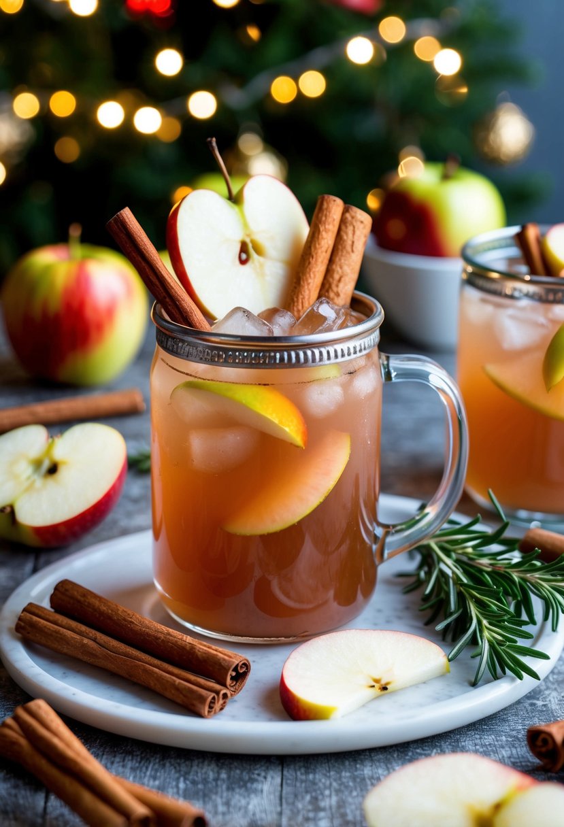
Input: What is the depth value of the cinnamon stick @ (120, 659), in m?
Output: About 0.505m.
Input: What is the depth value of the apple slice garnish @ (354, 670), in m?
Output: About 0.496m.
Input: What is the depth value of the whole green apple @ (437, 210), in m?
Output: About 0.875m.
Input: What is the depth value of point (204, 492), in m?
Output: About 0.513m.
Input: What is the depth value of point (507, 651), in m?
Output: About 0.505m.
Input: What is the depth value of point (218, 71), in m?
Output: About 1.094m.
